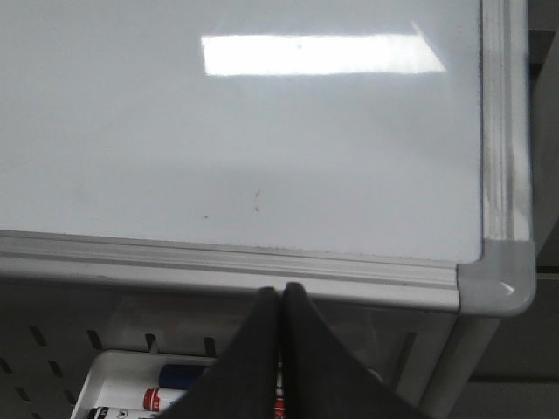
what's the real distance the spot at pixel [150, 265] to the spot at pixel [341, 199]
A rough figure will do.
About 0.09 meters, straight-line.
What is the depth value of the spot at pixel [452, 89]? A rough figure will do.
Estimated at 0.21 meters.
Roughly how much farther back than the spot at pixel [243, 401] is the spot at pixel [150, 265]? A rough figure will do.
The gap is 0.13 meters.
